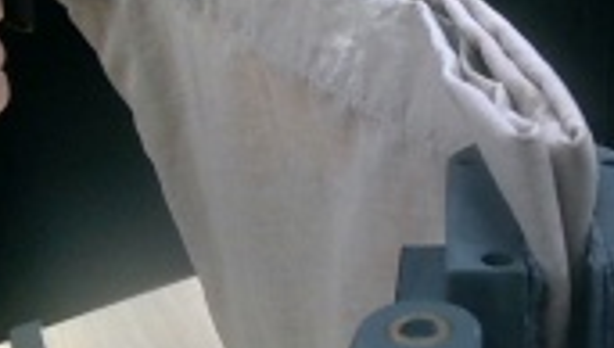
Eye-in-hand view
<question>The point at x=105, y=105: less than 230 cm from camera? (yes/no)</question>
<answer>yes</answer>
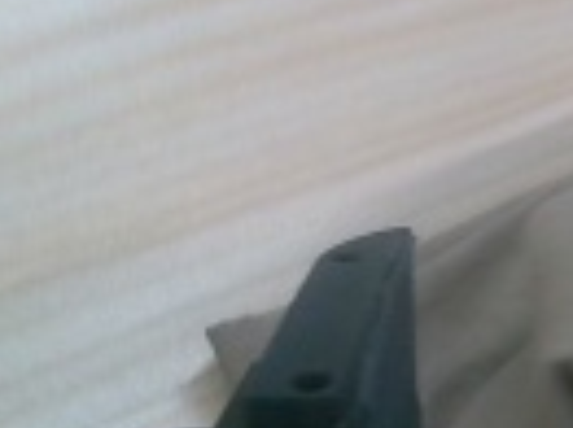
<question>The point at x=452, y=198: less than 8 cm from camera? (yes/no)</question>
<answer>no</answer>
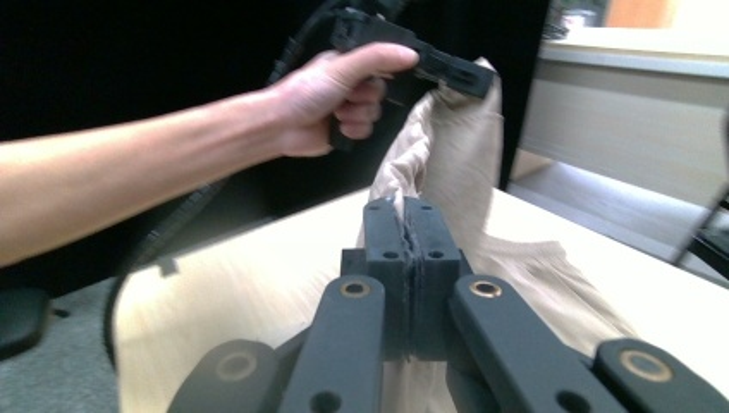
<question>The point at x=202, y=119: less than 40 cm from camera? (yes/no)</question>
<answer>yes</answer>
